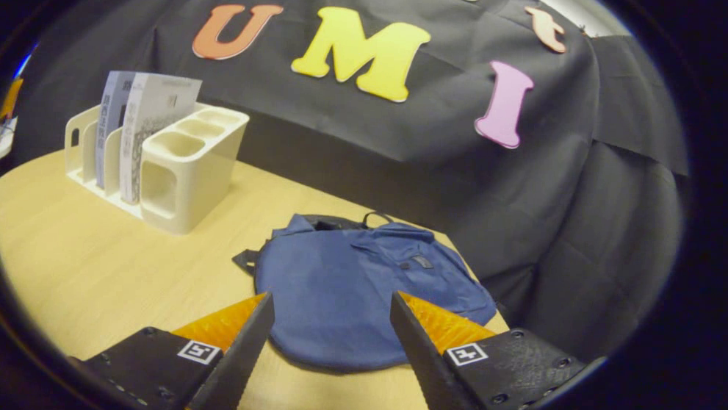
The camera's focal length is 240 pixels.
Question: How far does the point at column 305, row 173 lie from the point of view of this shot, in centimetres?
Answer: Its depth is about 70.2 centimetres.

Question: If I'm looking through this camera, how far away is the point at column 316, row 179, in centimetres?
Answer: Looks like 70.9 centimetres.

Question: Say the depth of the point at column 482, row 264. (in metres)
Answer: That's 0.749 metres.

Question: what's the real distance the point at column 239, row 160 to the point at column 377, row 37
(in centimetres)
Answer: Close to 61.5 centimetres.

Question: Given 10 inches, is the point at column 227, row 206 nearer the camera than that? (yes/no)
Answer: No.

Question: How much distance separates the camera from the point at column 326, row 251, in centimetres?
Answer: Looks like 32.0 centimetres.

